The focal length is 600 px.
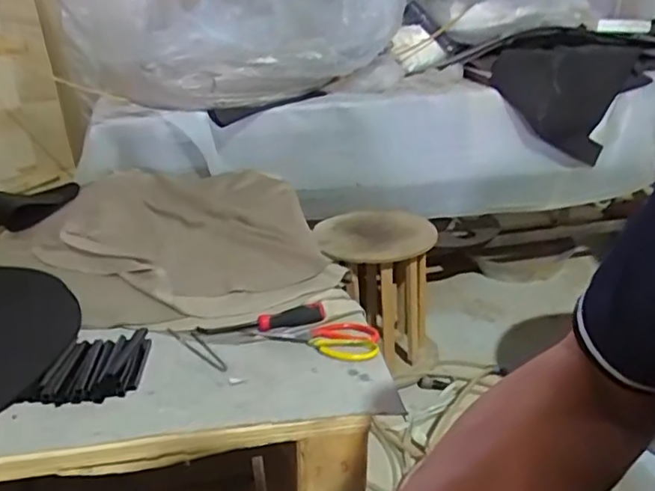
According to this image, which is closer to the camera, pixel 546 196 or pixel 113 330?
pixel 113 330

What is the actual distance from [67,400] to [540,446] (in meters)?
0.602

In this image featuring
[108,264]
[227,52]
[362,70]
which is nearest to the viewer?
[108,264]

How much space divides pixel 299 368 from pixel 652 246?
1.805 ft

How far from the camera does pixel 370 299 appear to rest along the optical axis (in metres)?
1.792

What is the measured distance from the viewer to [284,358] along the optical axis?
83.8 centimetres

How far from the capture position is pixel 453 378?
4.896ft

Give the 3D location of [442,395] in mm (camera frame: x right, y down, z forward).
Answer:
(276, 362, 1435)

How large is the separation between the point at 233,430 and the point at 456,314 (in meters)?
1.157

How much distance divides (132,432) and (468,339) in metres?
1.122

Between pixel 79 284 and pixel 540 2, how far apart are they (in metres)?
1.306

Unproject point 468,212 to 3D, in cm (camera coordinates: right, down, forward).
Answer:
(40.5, -9.5, 170.4)

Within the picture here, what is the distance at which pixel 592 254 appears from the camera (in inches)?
78.40

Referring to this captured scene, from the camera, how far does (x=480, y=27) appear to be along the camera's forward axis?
5.317 ft

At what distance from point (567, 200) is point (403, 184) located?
1.566ft

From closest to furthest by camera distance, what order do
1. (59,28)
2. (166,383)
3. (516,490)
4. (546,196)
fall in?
1. (516,490)
2. (166,383)
3. (546,196)
4. (59,28)

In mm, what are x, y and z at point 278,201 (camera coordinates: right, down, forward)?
(-112, -100, 1356)

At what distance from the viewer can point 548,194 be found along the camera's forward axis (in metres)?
1.677

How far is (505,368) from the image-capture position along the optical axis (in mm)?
1531

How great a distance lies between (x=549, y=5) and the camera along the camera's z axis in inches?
61.24

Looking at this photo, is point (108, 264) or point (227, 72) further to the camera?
point (227, 72)

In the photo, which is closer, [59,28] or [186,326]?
[186,326]

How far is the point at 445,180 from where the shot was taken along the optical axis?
1.648 m
